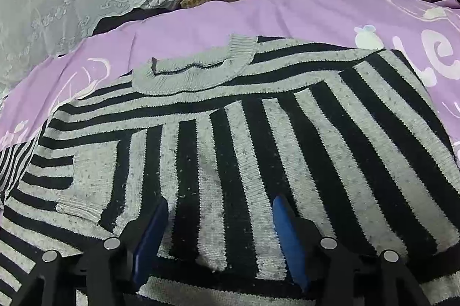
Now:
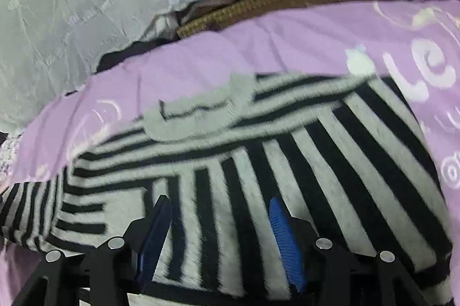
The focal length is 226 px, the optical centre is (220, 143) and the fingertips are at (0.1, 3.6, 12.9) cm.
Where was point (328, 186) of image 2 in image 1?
[334, 149]
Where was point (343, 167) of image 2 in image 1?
[351, 131]
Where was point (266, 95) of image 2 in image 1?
[267, 55]
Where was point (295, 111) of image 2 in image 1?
[298, 73]
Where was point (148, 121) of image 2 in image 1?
[137, 76]
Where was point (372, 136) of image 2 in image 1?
[384, 103]
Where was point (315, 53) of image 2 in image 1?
[323, 26]
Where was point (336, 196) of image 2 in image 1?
[344, 161]
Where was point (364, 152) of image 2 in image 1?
[374, 117]
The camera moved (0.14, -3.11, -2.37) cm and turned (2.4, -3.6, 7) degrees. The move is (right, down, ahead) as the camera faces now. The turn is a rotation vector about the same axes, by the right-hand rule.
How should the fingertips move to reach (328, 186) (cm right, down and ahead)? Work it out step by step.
Same point in image 1: (334, 149)
Lens distortion: too large to triangulate
Depth ≈ 14.4 cm
Right of the camera ≈ 7.6 cm
Down from the camera ≈ 3.1 cm
From the fingertips = (right, down, depth) − fingertips = (7.6, 3.1, 14.4) − (0.1, 3.6, 12.9) = (7.5, -0.5, 1.5) cm
Would the fingertips close on that exact spot? no
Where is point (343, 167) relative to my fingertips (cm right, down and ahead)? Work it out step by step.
Same point in image 1: (351, 131)
Lens distortion: too large to triangulate
Depth ≈ 14.5 cm
Right of the camera ≈ 8.8 cm
Down from the camera ≈ 1.8 cm
From the fingertips = (right, down, depth) − fingertips = (8.8, 1.8, 14.5) − (0.1, 3.6, 12.9) = (8.7, -1.8, 1.6) cm
Would the fingertips close on that exact spot? no
